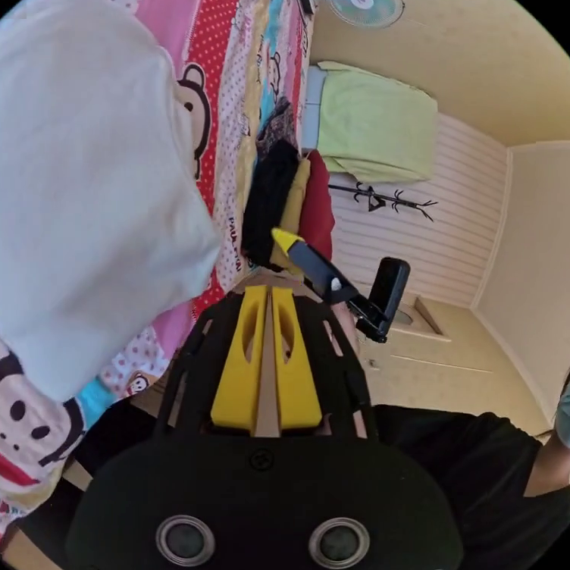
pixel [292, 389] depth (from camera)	7 cm
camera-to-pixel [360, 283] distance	223 cm
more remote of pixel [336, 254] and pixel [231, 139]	pixel [336, 254]
